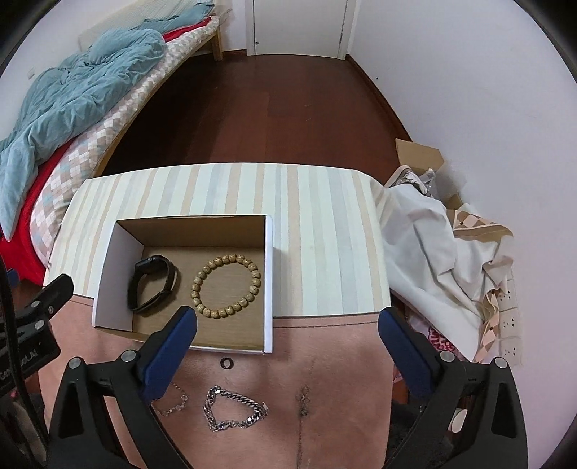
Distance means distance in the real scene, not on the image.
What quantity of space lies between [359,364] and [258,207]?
229mm

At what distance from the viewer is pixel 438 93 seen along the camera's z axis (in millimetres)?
621

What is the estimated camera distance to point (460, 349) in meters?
0.41

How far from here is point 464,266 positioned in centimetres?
46.3

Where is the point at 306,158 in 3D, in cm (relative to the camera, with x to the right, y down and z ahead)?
(8.4, -37.8, 92.2)

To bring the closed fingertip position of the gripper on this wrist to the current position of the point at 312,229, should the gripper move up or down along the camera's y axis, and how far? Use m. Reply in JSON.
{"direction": "up", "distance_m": 0.056}

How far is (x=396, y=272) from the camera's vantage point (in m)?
0.61

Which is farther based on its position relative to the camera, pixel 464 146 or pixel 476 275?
pixel 464 146

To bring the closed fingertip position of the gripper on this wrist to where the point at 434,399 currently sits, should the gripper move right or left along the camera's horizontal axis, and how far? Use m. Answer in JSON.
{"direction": "right", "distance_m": 0.043}

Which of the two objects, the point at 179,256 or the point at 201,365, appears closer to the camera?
the point at 201,365

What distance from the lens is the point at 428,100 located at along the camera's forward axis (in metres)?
0.70

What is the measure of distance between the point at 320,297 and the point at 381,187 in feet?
0.79

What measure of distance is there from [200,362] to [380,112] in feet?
5.05

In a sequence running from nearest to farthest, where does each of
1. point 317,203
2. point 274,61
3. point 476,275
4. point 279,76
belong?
point 317,203 < point 476,275 < point 279,76 < point 274,61

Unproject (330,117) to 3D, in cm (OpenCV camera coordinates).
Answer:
(24.3, -70.9, 107.3)

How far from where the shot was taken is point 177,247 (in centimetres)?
25.5

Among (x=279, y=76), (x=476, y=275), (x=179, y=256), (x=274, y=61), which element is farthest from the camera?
(x=274, y=61)

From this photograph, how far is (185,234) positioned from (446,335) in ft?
2.08

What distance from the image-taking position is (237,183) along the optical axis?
0.30m

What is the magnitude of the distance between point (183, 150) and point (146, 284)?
0.91 m

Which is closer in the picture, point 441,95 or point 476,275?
point 476,275

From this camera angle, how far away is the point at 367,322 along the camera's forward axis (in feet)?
0.76

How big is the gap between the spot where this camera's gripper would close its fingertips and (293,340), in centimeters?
11.4

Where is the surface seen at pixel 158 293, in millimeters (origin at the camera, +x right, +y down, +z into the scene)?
(-141, 53, 211)

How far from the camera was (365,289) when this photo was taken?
248 millimetres

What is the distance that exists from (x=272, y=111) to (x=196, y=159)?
50.8 centimetres

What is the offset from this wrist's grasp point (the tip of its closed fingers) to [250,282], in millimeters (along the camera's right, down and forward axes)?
(-42, 5, 113)
